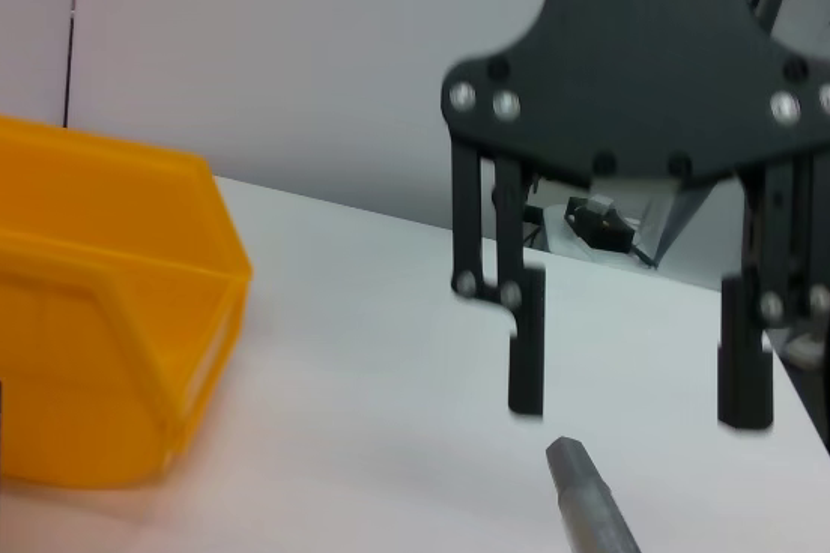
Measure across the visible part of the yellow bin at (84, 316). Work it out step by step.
True size: about 17.6 cm
Edge pixels: (99, 137), (99, 487)
Size in pixels = 487 - 137 = 350 px
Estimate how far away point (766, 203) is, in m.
0.22
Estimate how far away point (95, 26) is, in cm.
76.9
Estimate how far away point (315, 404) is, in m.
0.51
